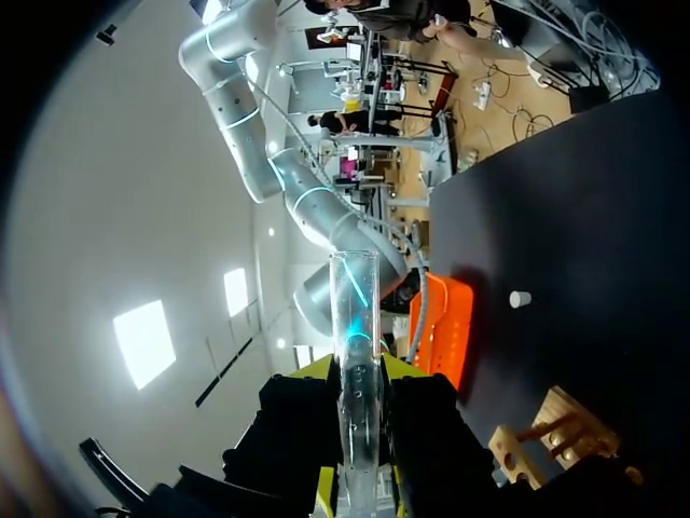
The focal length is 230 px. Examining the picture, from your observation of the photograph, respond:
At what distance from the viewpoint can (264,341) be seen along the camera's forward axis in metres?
3.791

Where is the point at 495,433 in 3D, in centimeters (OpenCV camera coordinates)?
(15.3, 17.9, 16.9)

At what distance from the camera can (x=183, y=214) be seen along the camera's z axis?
179.1cm

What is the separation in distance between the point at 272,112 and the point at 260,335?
4.372 m

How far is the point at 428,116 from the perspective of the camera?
1935 mm

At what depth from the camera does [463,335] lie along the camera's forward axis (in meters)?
0.404

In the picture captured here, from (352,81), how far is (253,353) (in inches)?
208.05

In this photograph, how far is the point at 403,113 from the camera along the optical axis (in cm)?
197.0

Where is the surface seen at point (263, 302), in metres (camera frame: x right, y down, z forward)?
(-1.658, 0.577, 3.831)

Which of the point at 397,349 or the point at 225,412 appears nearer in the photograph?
the point at 225,412

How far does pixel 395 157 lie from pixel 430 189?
2397 millimetres

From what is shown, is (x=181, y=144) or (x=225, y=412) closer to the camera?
(x=181, y=144)

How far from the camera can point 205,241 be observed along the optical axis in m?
2.232

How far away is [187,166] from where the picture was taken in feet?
5.654

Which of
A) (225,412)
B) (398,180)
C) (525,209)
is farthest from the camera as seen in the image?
(398,180)

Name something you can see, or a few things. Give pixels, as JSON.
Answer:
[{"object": "tube", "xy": [354, 307]}]

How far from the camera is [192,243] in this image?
1980 millimetres

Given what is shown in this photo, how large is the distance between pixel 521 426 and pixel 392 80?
401.3 cm
